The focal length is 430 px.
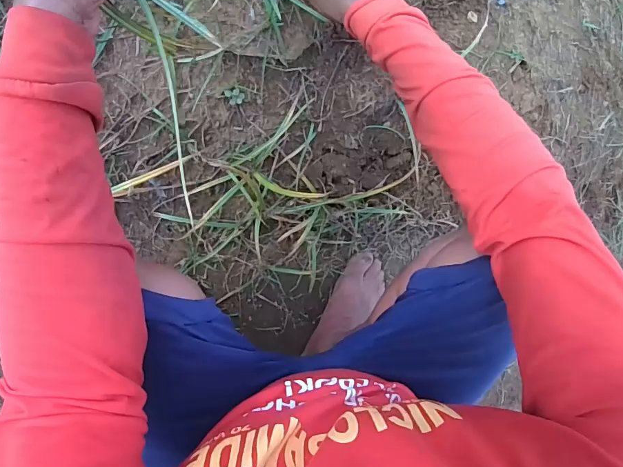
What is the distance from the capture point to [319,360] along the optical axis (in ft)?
1.577

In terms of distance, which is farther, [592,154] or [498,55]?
[592,154]

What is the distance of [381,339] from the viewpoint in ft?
1.550

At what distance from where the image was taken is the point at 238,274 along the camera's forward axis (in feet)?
2.183

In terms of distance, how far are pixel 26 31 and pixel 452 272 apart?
42.8 centimetres

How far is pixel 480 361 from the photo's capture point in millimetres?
468

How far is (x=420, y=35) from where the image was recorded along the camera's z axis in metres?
0.341

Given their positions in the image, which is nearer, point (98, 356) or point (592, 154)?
point (98, 356)

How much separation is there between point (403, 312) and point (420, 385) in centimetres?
10.6

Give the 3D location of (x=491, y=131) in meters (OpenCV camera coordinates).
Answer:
(0.148, -0.079, 0.317)

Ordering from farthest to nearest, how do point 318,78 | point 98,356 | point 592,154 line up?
1. point 592,154
2. point 318,78
3. point 98,356

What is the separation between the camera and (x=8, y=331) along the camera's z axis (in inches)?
8.21

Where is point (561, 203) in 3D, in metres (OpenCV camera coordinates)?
(0.189, -0.018, 0.280)

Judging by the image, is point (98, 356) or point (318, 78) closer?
point (98, 356)

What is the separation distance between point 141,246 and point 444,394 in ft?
1.545

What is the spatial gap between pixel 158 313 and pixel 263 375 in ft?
0.493

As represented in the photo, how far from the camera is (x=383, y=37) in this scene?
349 millimetres

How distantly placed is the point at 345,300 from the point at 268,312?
0.427 feet

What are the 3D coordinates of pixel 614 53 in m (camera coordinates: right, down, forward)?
(0.644, -0.347, 0.655)

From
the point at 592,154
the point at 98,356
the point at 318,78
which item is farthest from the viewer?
the point at 592,154

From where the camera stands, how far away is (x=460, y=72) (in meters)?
0.339

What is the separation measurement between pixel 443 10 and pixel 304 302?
515 mm

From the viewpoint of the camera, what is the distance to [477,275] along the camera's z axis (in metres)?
0.433
